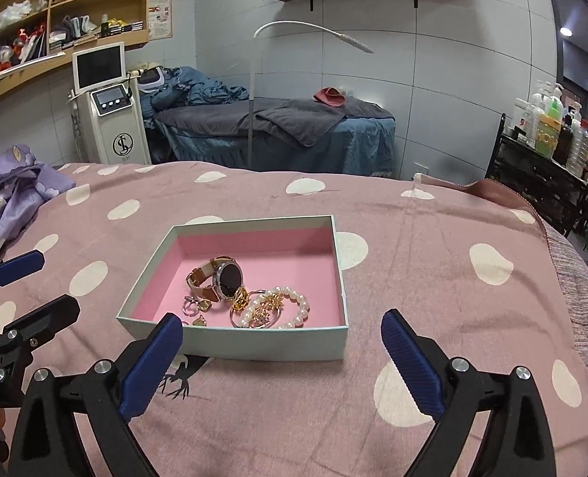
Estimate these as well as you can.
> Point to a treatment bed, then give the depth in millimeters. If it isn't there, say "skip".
x=275, y=131, 845 mm
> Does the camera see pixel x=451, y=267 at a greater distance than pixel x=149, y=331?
yep
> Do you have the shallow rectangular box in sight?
yep
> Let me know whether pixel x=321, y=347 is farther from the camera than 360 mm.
nope
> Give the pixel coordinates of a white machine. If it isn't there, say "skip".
x=110, y=118
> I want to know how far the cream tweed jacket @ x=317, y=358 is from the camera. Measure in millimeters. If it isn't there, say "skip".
skip
